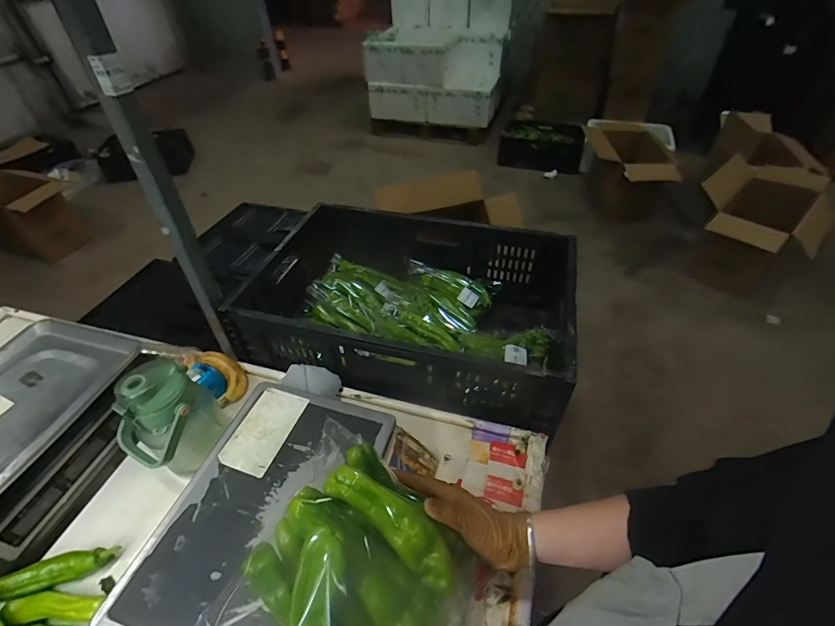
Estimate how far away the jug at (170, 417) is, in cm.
60.2
